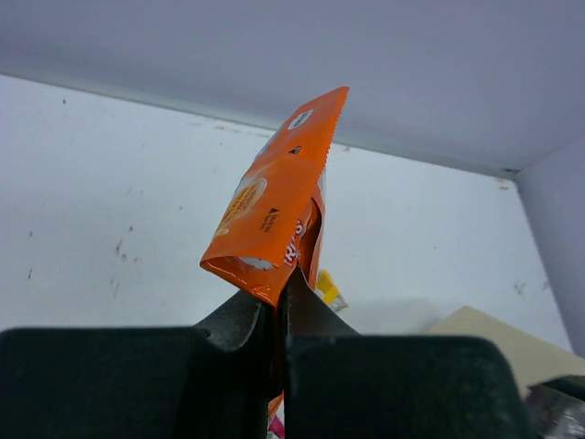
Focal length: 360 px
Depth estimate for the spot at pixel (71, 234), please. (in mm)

438

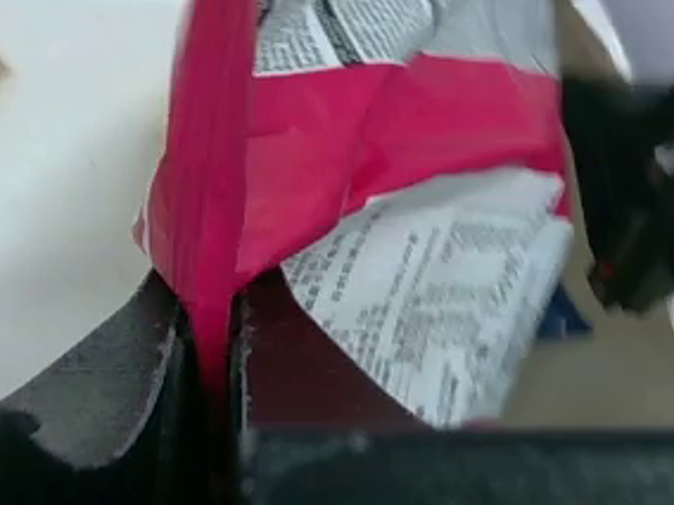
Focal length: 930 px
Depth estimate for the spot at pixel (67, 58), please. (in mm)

532

